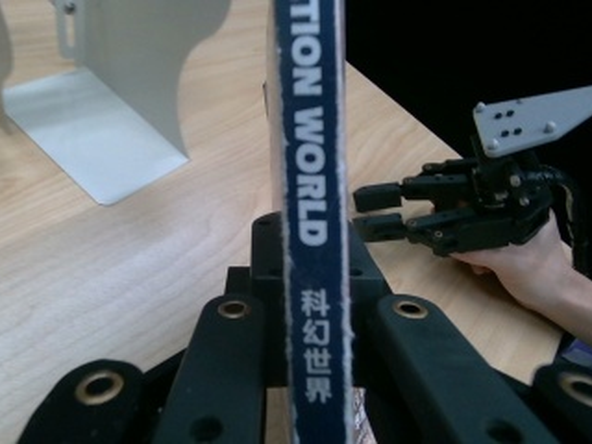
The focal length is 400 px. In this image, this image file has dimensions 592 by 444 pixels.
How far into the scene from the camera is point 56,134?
28.9 centimetres

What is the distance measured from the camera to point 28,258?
9.05 inches

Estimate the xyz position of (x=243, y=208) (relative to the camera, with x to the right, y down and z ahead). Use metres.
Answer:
(-0.043, -0.011, 0.321)

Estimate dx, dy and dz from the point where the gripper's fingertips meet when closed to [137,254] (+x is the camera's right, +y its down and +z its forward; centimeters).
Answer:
(-10.5, 1.4, 14.7)

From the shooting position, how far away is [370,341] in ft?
0.257

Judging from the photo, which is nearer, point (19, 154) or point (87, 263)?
point (87, 263)

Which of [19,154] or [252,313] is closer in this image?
[252,313]

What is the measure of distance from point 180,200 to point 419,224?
181mm

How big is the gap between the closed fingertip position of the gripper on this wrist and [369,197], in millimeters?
253

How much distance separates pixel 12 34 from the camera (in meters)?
0.330

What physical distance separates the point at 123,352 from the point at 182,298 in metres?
0.049

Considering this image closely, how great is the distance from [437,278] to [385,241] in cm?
5.4

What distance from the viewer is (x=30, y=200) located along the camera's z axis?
0.824 feet

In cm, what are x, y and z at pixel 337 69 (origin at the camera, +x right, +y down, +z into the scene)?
(0.5, -1.9, 5.0)

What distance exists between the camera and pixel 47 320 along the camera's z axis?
0.215 metres

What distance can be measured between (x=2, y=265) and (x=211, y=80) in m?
0.264

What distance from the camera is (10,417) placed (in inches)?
7.23

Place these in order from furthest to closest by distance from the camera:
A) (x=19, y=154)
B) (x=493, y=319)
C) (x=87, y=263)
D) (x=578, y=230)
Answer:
(x=493, y=319), (x=578, y=230), (x=19, y=154), (x=87, y=263)

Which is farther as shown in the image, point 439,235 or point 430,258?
point 430,258

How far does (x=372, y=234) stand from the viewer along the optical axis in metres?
0.331

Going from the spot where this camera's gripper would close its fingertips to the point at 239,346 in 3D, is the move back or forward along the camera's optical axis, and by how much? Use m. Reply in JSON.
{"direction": "back", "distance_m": 0.050}

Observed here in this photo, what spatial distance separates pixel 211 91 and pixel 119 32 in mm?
112

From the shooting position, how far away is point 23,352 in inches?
7.92

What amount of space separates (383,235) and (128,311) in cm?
20.3

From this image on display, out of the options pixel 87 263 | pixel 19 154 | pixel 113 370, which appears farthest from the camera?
pixel 19 154

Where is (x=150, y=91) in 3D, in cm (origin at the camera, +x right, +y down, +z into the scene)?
(-11.5, -10.3, 30.9)

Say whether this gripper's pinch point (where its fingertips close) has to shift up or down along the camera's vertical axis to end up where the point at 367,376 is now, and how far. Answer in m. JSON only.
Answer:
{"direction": "down", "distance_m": 0.022}
